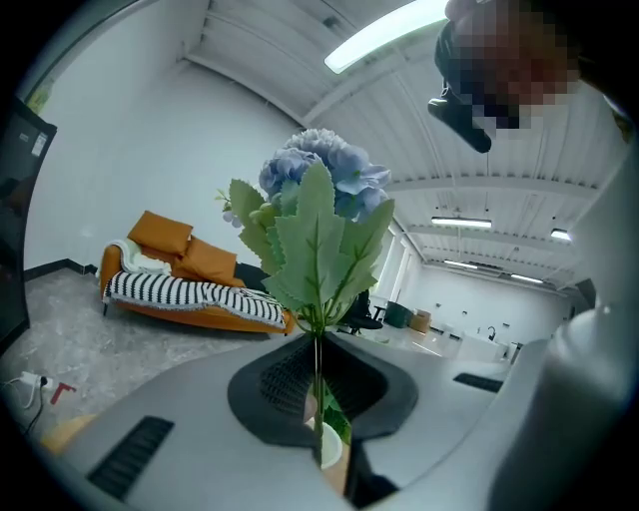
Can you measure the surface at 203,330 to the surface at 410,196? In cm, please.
385.5 cm
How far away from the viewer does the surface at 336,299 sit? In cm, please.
10.4 cm
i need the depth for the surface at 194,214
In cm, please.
126.5 cm
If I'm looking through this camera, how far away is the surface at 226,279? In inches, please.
52.8 in
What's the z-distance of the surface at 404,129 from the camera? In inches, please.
55.6 in
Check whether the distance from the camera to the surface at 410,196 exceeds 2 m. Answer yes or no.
yes
